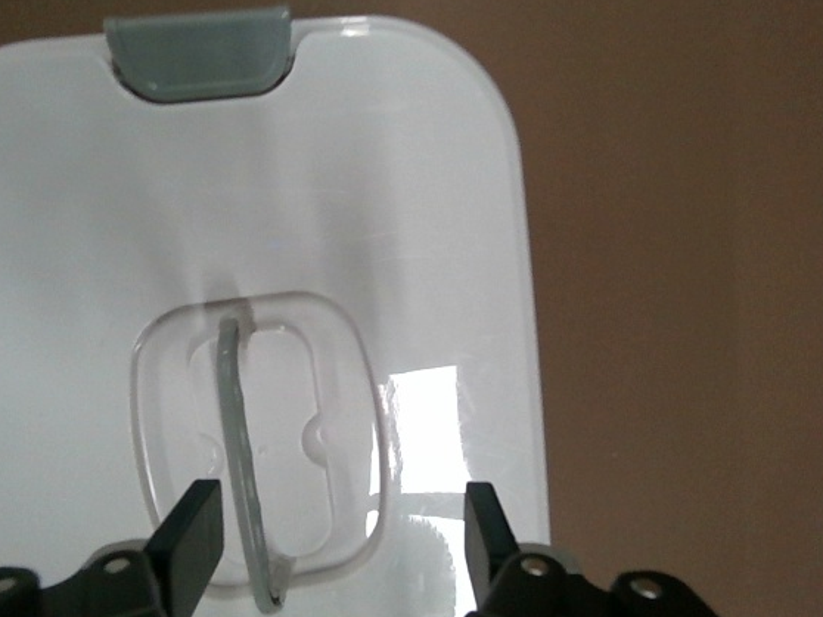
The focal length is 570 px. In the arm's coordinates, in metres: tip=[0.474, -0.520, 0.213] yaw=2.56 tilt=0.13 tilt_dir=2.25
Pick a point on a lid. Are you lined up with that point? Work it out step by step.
Lid: at (270, 287)
Where the gripper would land: (332, 442)
Error right in the picture ≈ -0.022 m
Error up in the picture ≈ 0.064 m
Picture right, in the arm's axes = (cos(yaw), sin(yaw)) = (cos(2.56), sin(2.56)) = (-0.836, 0.549)
Picture up, in the arm's axes = (-sin(yaw), cos(yaw)) = (-0.549, -0.836)
Move = error right * picture right + error up * picture up = -0.022 * (-0.836, 0.549) + 0.064 * (-0.549, -0.836) = (-0.017, -0.066) m
New position = tip + move = (0.474, -0.520) + (-0.017, -0.066) = (0.457, -0.586) m
Length of the move = sqrt((-0.017)^2 + (-0.066)^2) = 0.068 m
Lined up (within 0.02 m)? 0.068 >= 0.02, so no
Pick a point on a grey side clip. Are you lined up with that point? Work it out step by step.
Grey side clip: at (207, 55)
Where the gripper would land: (332, 442)
Error right in the picture ≈ -0.040 m
Error up in the picture ≈ 0.147 m
Picture right, in the arm's axes = (cos(yaw), sin(yaw)) = (cos(2.56), sin(2.56)) = (-0.836, 0.549)
Picture up, in the arm's axes = (-sin(yaw), cos(yaw)) = (-0.549, -0.836)
Move = error right * picture right + error up * picture up = -0.040 * (-0.836, 0.549) + 0.147 * (-0.549, -0.836) = (-0.047, -0.145) m
New position = tip + move = (0.474, -0.520) + (-0.047, -0.145) = (0.427, -0.665) m
Length of the move = sqrt((-0.047)^2 + (-0.145)^2) = 0.152 m
Lined up (within 0.02 m)? 0.152 >= 0.02, so no
